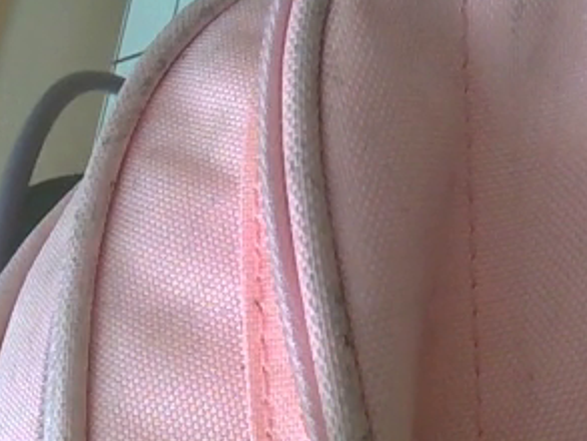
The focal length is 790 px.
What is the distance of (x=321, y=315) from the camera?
0.09 metres

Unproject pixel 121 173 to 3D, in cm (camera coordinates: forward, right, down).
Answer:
(12.2, -2.6, -0.7)

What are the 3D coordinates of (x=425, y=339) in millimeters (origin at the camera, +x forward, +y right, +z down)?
(101, 17, 15)

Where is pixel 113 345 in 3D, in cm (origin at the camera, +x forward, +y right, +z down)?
(11.3, -2.5, 1.8)

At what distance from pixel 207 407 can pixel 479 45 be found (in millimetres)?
62

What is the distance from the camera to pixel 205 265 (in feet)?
0.37

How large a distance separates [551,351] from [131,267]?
0.197 ft

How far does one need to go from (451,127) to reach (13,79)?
795 mm

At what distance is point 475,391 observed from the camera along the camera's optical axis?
10.1 centimetres

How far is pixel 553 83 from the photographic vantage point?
107 millimetres

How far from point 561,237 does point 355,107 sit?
0.03 m

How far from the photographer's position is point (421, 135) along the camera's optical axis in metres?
0.10

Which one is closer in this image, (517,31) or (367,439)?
(367,439)

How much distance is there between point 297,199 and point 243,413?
32 millimetres

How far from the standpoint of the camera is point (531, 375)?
0.330 ft

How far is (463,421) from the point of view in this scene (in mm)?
100

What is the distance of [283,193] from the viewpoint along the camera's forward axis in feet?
0.30

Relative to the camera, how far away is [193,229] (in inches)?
4.52

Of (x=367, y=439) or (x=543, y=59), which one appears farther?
(x=543, y=59)

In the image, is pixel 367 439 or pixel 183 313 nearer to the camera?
pixel 367 439
